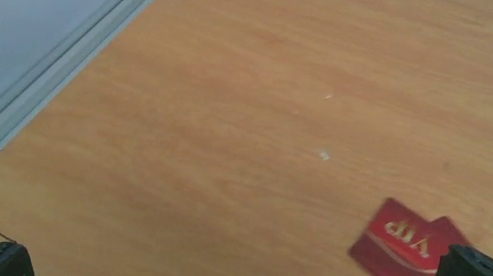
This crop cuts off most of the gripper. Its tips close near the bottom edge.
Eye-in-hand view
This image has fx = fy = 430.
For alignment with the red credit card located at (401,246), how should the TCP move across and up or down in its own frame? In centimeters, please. 10.3cm to the right, 11.7cm down
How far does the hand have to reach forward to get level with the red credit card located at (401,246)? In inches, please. about 5.3in
